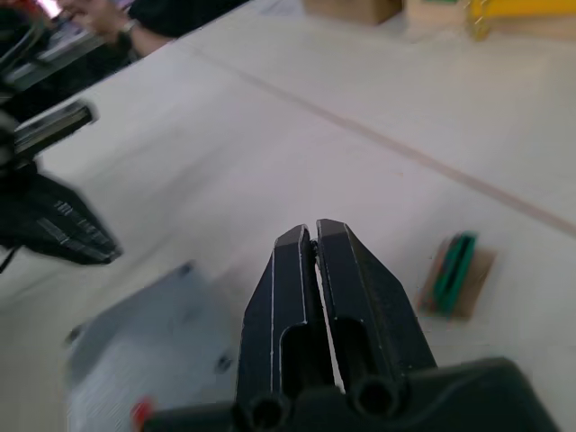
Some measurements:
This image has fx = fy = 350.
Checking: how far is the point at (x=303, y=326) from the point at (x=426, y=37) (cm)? 43.1 centimetres or so.
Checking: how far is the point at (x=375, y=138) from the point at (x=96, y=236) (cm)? 23.6 centimetres or so.
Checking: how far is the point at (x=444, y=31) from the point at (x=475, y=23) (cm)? 5.3 centimetres or so.
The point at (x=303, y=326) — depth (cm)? 6.4 centimetres, roughly.
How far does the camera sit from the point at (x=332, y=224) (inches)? The depth is 3.4 inches.
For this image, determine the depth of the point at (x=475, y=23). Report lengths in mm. I'd say 332 millimetres.
